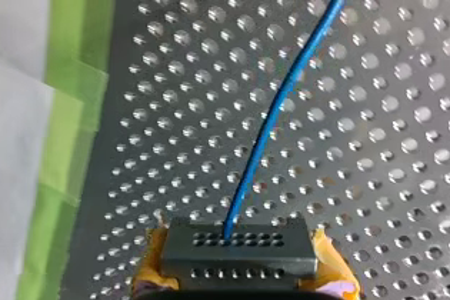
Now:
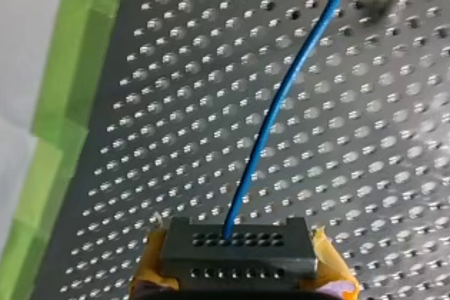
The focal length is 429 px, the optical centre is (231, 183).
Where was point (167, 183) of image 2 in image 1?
[204, 129]
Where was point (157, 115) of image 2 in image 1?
[186, 46]
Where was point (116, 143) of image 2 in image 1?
[141, 86]
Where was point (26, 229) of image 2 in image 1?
[53, 192]
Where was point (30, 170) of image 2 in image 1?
[49, 126]
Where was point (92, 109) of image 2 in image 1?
[109, 47]
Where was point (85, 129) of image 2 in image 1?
[104, 72]
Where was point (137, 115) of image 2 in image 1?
[163, 48]
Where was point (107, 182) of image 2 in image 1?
[135, 133]
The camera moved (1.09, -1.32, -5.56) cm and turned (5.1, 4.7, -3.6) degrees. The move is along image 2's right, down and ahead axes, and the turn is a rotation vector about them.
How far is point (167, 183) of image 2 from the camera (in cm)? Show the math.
Match in image 1: (204, 129)
Lens distortion: small
Corrected for the turn = (204, 129) rotated by (-5.1, -4.7, 3.6) degrees = (171, 164)
Parallax in y = 164 - 183 = -19 px
Pixels from centre = 164 - 183 = -19 px
Depth = (focal length * move down - pixels from centre * move ahead) / parallax = (429 * (-1.32) - (-19) * (-5.56)) / (-19) = (-566.28 - 105.64) / (-19) = -671.92 / (-19) = 35.4 cm
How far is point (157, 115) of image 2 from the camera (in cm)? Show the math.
Match in image 1: (186, 46)
Lens distortion: small
Corrected for the turn = (186, 46) rotated by (-5.1, -4.7, 3.6) degrees = (159, 82)
Parallax in y = 82 - 115 = -33 px
Pixels from centre = 82 - 183 = -101 px
Depth = (focal length * move down - pixels from centre * move ahead) / parallax = (429 * (-1.32) - (-101) * (-5.56)) / (-33) = (-566.28 - 561.56) / (-33) = -1127.84 / (-33) = 34.2 cm
